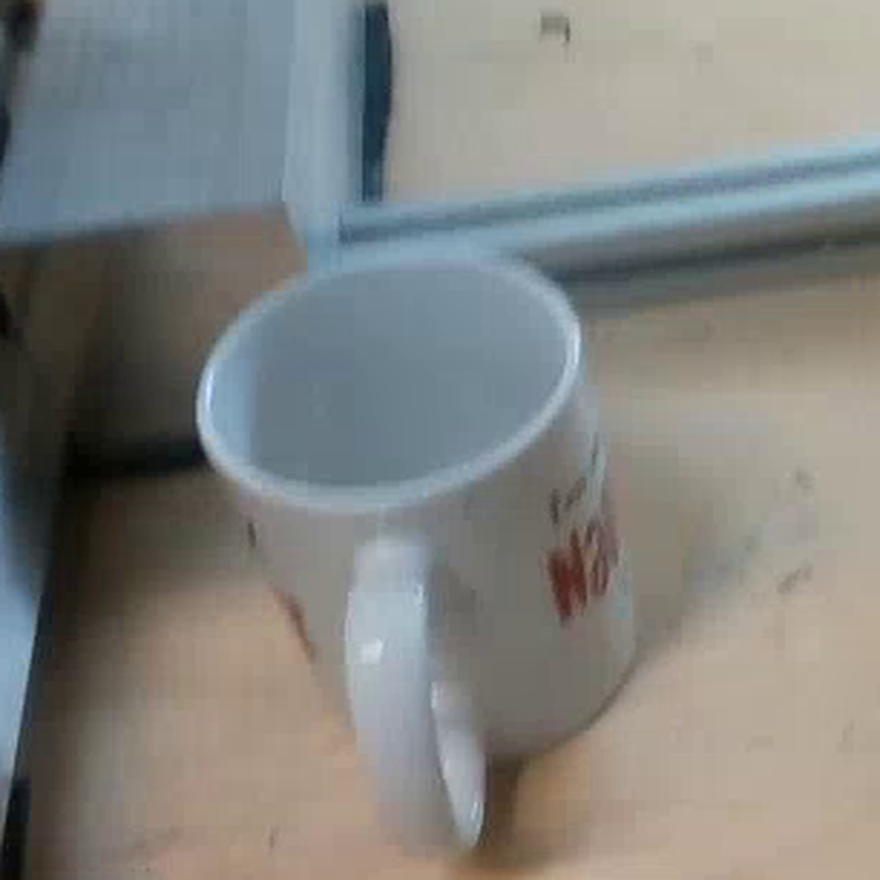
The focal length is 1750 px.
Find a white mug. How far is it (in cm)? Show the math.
Pixel: (398, 418)
Endpoints: (332, 267), (565, 736)
Span in pixels = √((565 - 332)² + (736 - 267)²) = 524 px
Physical span ≈ 11.8 cm
Distance from the camera = focal length · physical span / span in pixels = 1750 · 11.8 / 524 = 39.4 cm
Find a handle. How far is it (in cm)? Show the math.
Pixel: (418, 737)
Endpoints: (365, 545), (448, 847)
Span in pixels = √((448 - 365)² + (847 - 545)²) = 313 px
Physical span ≈ 6.4 cm
Distance from the camera = focal length · physical span / span in pixels = 1750 · 6.4 / 313 = 35.8 cm
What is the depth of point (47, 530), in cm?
44.5
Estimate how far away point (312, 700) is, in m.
0.429
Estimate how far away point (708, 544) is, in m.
0.450
